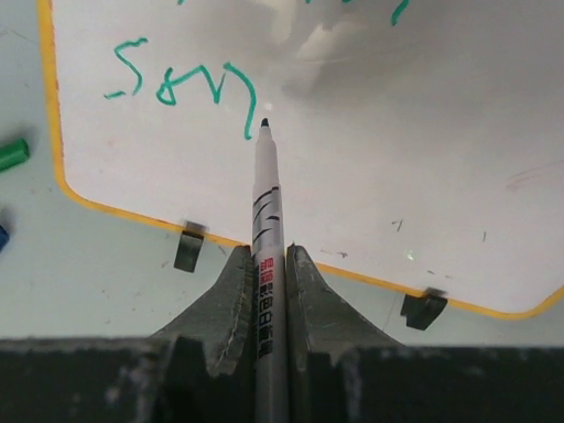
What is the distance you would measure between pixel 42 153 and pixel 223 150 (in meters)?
0.136

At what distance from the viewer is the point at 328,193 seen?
24.3 centimetres

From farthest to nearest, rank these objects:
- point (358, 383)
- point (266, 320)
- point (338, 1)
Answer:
point (338, 1)
point (266, 320)
point (358, 383)

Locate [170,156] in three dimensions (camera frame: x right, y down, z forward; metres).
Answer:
(-0.057, -0.028, 0.240)

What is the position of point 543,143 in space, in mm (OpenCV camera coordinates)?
(113, -29, 204)

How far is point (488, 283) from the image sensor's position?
0.275 metres

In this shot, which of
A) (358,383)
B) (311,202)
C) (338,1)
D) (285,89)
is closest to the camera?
(358,383)

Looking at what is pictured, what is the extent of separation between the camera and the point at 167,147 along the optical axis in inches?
9.27

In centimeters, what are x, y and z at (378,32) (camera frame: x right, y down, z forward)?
(3.7, -6.8, 17.9)

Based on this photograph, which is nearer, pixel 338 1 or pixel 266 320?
pixel 266 320

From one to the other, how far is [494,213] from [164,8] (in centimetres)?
18.0

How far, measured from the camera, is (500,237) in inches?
9.76

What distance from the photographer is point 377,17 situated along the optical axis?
0.175 m

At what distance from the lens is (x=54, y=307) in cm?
29.5

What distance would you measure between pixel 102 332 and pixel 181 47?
0.628ft

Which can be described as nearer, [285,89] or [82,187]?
[285,89]

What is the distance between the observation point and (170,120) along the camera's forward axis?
22.4cm

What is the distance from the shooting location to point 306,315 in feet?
0.288

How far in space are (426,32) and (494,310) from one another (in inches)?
7.37

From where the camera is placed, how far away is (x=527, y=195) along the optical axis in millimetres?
226

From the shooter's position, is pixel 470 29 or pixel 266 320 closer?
pixel 266 320

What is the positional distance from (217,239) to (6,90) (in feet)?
0.534

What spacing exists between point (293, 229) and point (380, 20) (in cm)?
12.6
